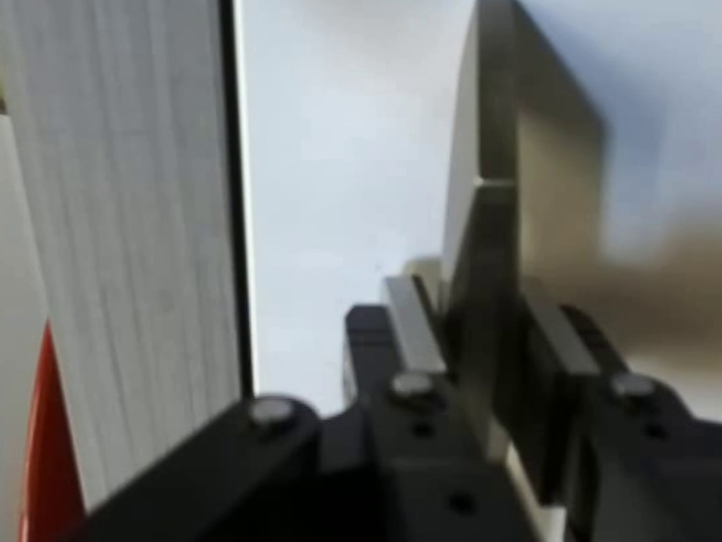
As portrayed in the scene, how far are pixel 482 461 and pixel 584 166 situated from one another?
0.224ft

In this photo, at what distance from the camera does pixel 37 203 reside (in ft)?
0.565

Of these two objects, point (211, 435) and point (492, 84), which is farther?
point (492, 84)

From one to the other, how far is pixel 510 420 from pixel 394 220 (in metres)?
0.039

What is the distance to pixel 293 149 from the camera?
0.538ft

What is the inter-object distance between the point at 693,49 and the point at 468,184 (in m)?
0.041

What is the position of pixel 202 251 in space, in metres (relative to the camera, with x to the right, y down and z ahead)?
(-0.029, -0.004, 0.178)

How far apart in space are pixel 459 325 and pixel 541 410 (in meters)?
0.017

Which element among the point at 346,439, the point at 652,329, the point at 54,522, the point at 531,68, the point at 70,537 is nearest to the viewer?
the point at 70,537

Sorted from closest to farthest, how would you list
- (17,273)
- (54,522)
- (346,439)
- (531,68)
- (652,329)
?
(346,439), (531,68), (652,329), (54,522), (17,273)

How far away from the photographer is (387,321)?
0.523 ft

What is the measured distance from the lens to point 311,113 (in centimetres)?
16.0

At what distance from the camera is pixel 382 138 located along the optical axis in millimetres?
161

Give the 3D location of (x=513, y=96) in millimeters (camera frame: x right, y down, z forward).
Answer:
(21, -25, 138)

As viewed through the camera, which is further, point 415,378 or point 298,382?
point 298,382

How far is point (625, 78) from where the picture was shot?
0.500 ft

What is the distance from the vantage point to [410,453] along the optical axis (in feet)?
0.373

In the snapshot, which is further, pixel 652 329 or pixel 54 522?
pixel 54 522

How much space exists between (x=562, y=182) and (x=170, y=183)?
2.64 inches

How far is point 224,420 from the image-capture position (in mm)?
119

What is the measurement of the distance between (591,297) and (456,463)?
0.248ft

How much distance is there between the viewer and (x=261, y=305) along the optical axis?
184mm

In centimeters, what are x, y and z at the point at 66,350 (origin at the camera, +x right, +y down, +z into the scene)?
(-5.9, 1.6, 19.2)
